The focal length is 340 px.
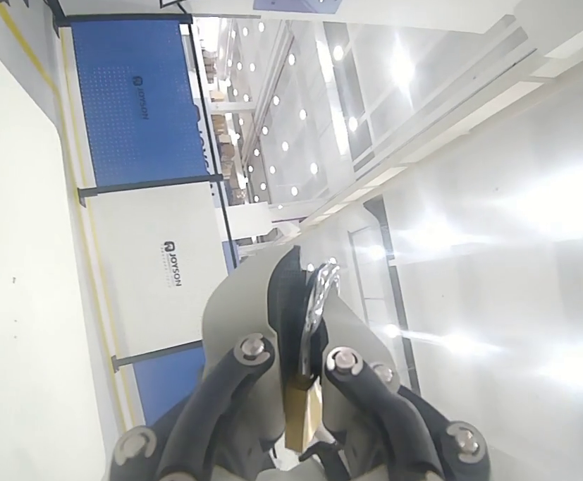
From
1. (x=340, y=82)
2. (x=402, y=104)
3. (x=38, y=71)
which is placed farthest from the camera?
(x=340, y=82)

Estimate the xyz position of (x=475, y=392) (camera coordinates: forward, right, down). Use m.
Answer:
(4.075, 2.426, 1.989)

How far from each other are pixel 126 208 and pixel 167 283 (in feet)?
2.38

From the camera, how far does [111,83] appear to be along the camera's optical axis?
10.042 feet

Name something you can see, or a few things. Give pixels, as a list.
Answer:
- shiny shackle (321,290)

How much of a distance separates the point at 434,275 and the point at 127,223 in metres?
3.73

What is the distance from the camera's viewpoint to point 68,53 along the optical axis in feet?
9.89

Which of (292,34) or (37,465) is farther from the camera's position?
(292,34)

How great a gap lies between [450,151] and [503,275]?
162.4 centimetres

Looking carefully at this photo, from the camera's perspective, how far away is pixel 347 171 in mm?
5248

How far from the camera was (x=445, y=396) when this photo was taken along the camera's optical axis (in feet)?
14.66

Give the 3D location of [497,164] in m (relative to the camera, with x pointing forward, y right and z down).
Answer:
(3.689, 2.294, -0.853)

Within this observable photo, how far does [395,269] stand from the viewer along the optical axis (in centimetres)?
503.0

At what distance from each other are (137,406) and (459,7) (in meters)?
4.76

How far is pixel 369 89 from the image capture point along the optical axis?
467.7 centimetres

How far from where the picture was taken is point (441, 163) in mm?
4262

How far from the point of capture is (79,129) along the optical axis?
297.6 centimetres

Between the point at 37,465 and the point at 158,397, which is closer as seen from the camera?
the point at 37,465
